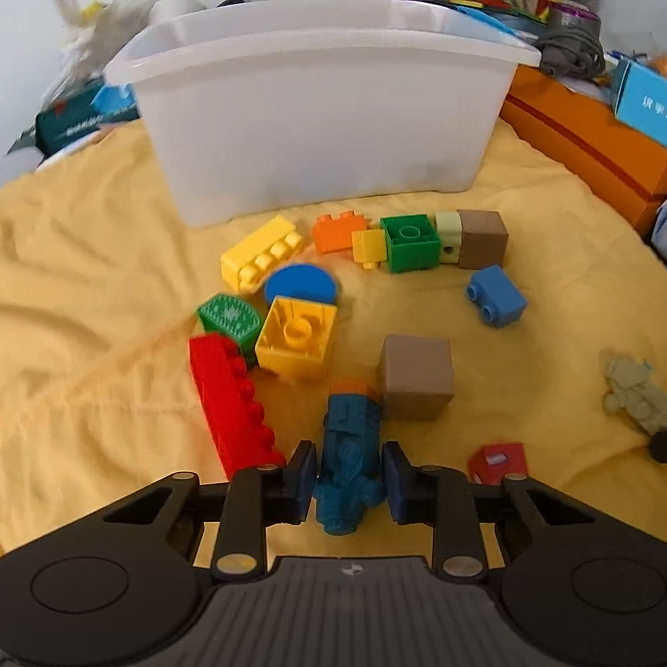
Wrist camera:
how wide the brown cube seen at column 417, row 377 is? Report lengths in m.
0.031 metres.

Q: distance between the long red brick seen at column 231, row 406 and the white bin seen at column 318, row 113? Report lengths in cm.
17.5 centimetres.

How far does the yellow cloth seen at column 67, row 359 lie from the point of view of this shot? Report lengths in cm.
17.9 centimetres.

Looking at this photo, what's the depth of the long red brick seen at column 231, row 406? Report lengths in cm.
15.1 centimetres.

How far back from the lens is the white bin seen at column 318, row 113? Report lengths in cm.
19.3 centimetres.

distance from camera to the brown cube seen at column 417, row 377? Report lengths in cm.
15.8 centimetres.

